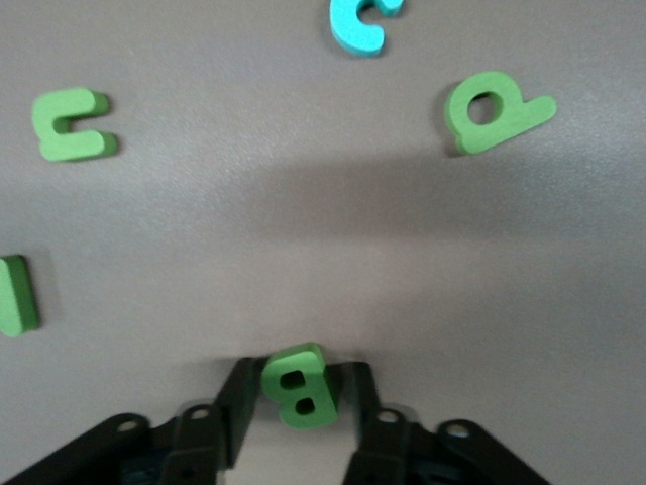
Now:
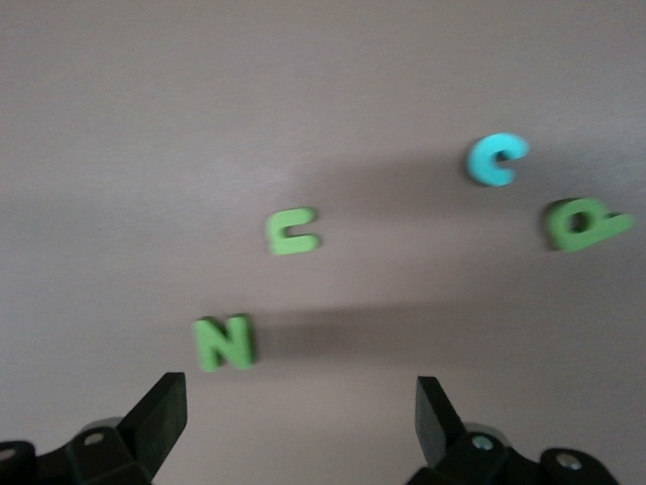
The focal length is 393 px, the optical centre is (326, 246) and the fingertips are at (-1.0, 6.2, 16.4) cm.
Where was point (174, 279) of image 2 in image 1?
out of view
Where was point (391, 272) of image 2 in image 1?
[224, 188]
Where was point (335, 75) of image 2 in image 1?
out of view
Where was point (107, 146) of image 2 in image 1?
out of view
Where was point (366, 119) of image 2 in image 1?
out of view
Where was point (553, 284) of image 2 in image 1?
[455, 205]
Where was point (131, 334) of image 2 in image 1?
out of view
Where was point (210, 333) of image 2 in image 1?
out of view
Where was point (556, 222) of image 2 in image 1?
[456, 108]
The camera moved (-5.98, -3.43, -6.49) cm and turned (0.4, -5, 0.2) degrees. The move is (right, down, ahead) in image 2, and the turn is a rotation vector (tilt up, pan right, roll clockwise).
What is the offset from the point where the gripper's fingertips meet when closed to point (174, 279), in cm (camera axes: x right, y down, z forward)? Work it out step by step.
Match in image 1: out of view, so can't triangulate
Depth ≈ 22.4 cm
Right of the camera = (x − centre x) × depth / focal length = (174 − 326) × 22.4 / 393 = -8.7 cm
Down from the camera = (y − centre y) × depth / focal length = (279 − 246) × 22.4 / 393 = 1.9 cm
Offset = (right, down, depth) − fingertips = (-8.7, 1.9, 22.4) − (-1.0, 6.2, 16.4) = (-7.7, -4.3, 6.0) cm
Would the fingertips close on that exact spot? no
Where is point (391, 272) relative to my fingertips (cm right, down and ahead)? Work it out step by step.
Match in image 1: (224, 188)
Lens distortion: small
With the camera's turn undone = (224, 188) rotated by (-0.4, 5, -0.2) degrees = (260, 192)
Parallax in x = 260 − 391 = -131 px
Pixels from centre = 260 − 326 = -66 px
Depth = (focal length × move right − pixels from centre × move ahead) / parallax = (393 × (-5.98) − (-66) × (-6.49)) / (-131) = (-2350.14 − 428.34) / (-131) = -2778.48 / (-131) = 21.2 cm
Right of the camera = (x − centre x) × depth / focal length = (391 − 326) × 21.2 / 393 = 3.5 cm
Down from the camera = (y − centre y) × depth / focal length = (272 − 246) × 21.2 / 393 = 1.4 cm
Offset = (right, down, depth) − fingertips = (3.5, 1.4, 21.2) − (-1.0, 6.2, 16.4) = (4.5, -4.8, 4.8) cm
Would the fingertips close on that exact spot? no
